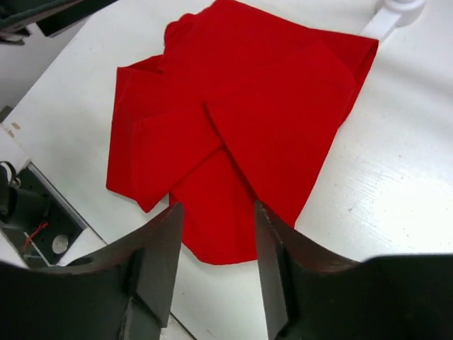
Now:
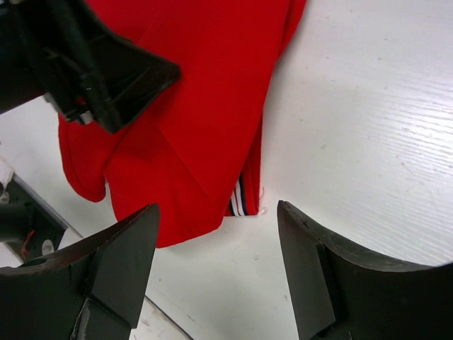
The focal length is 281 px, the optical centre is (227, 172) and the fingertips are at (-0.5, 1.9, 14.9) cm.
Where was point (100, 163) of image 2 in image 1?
[171, 182]
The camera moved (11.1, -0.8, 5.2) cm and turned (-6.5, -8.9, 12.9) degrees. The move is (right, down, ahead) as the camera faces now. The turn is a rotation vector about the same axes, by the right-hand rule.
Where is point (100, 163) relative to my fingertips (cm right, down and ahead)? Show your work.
Match in image 1: (171, 182)
Lens distortion: small
Corrected for the turn = (171, 182) rotated by (6.5, 8.9, -12.9) degrees = (215, 158)
Disparity in x = 215 − 100 = 115 px
Pixels from centre = 215 − 227 = -12 px
Depth = (focal length × move right − pixels from centre × move ahead) ÷ disparity = (281 × 11.1 − (-12) × 5.2) ÷ 115 = (3119.1 − (-62.4)) ÷ 115 = 3181.5 ÷ 115 = 27.7 cm
Right of the camera ≈ -12.7 cm
Down from the camera ≈ -0.8 cm
From the fingertips = (right, down, depth) − fingertips = (-12.7, -0.8, 27.7) − (-0.5, 1.9, 14.9) = (-12.2, -2.7, 12.8) cm
Between the fingers? no
